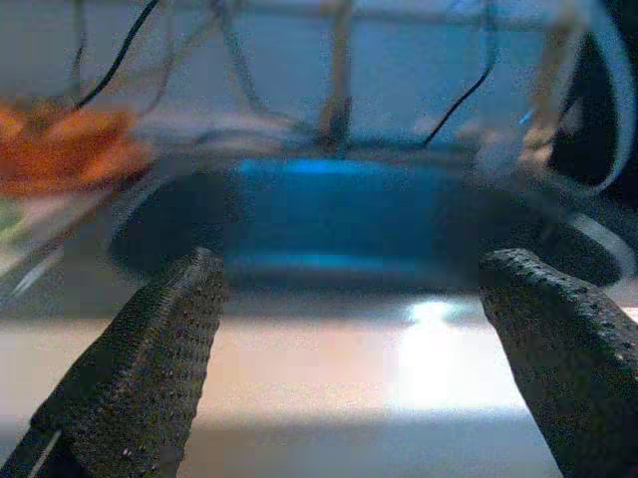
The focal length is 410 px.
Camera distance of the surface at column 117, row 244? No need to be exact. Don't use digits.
three hundred thirty-seven millimetres

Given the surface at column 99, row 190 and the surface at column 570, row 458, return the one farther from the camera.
the surface at column 99, row 190

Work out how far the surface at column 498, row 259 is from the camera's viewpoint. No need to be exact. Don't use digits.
ninety-two millimetres

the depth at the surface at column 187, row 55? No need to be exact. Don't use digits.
five hundred sixty-nine millimetres

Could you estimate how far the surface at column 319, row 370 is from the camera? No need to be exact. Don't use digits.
one hundred ninety-six millimetres

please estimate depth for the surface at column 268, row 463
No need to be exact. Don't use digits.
one hundred seventy-eight millimetres

